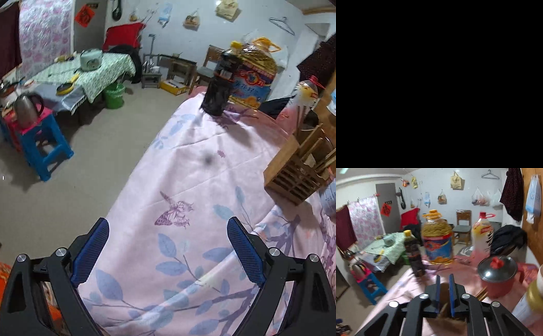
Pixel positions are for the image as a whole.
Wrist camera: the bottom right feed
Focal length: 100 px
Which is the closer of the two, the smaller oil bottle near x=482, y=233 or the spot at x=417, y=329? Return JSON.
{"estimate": "spot at x=417, y=329"}
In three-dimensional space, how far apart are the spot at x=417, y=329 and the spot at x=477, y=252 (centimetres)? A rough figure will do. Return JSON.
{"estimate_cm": 46}
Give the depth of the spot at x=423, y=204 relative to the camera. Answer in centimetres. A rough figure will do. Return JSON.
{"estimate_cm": 254}
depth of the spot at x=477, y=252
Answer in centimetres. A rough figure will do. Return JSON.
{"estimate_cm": 45}
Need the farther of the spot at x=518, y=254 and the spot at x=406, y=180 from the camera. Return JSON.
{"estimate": "spot at x=406, y=180"}
